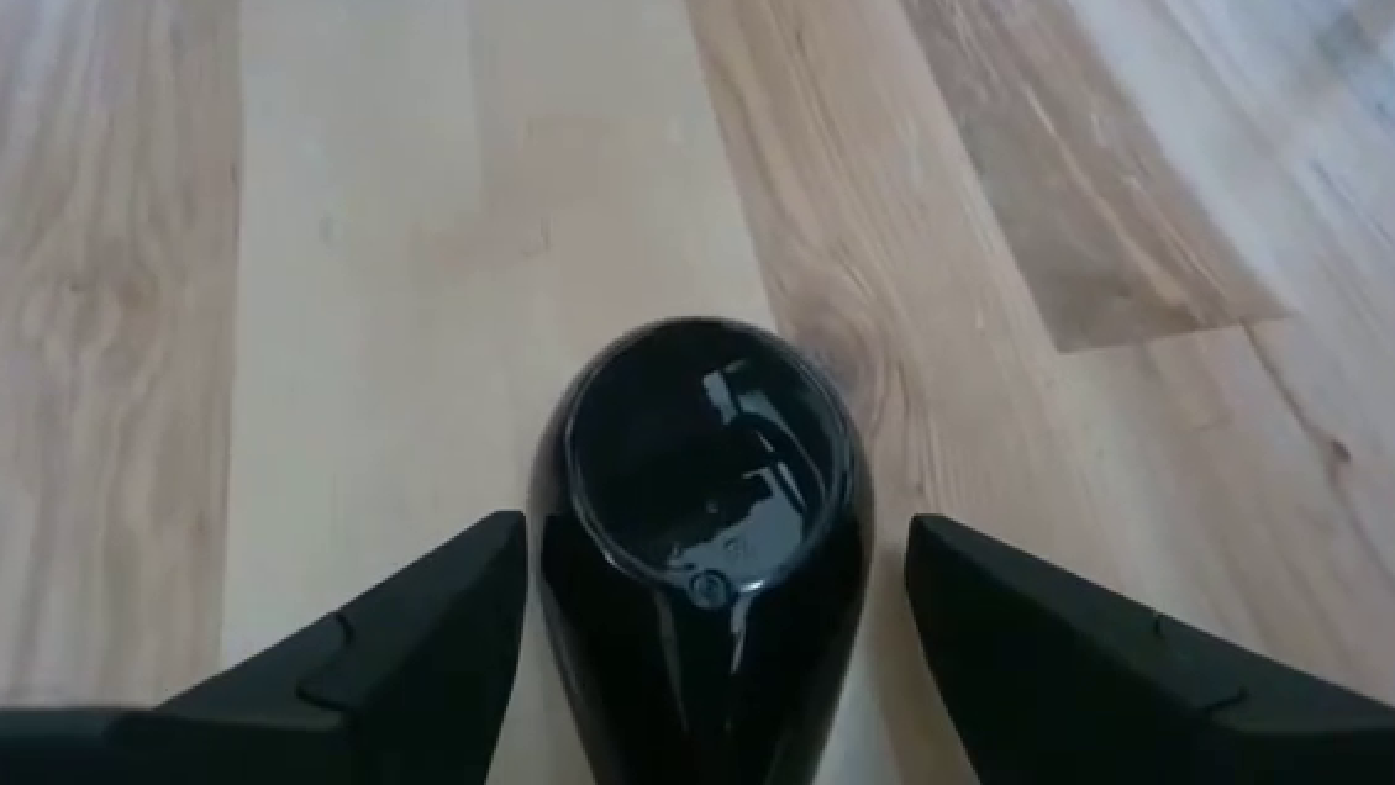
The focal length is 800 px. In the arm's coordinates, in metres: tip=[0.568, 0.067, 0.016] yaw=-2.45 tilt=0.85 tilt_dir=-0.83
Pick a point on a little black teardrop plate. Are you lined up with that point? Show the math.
Little black teardrop plate: pixel (704, 517)
Spot straight below the gripper: (720, 541)
Error right in the image ≈ -0.002 m
Error up in the image ≈ -0.001 m
Image right, in the arm's axes = (cos(yaw), sin(yaw)) = (cos(-2.45), sin(-2.45)) = (-0.770, -0.638)
Image up, in the arm's axes = (-sin(yaw), cos(yaw)) = (0.638, -0.770)
Move = error right * image right + error up * image up = -0.002 * (-0.770, -0.638) + (-0.001) * (0.638, -0.770) = (0.001, 0.002) m
Target = tip + move = (0.568, 0.067) + (0.001, 0.002) = (0.569, 0.069) m
Distance to move = sqrt(0.001^2 + 0.002^2) = 0.002 m
Lined up (within 0.02 m)? 0.002 < 0.02, so yes
